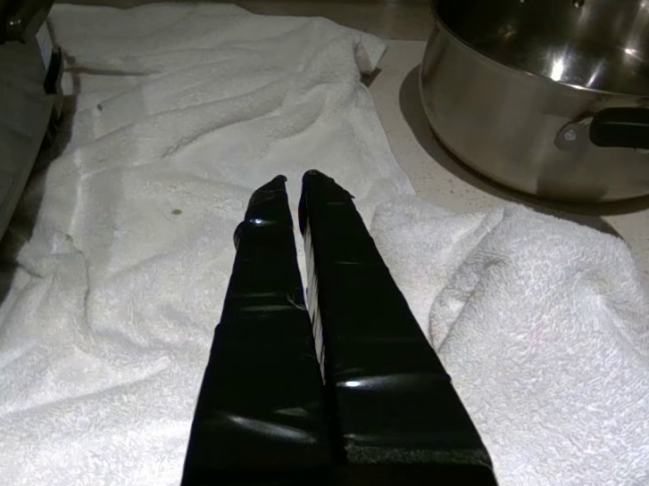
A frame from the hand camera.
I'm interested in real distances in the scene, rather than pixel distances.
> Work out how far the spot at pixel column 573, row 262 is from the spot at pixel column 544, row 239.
1.8 centimeters.
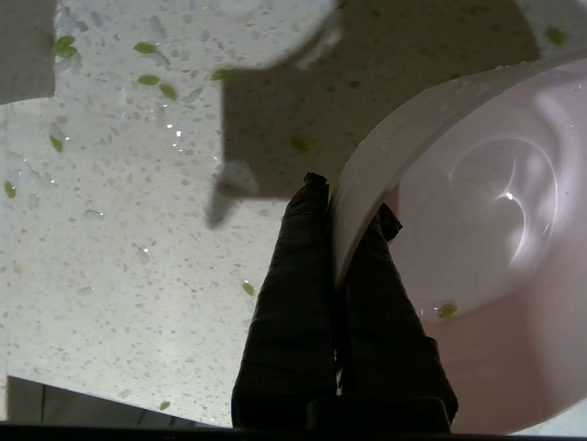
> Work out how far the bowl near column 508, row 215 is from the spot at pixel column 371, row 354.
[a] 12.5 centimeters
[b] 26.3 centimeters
[a]
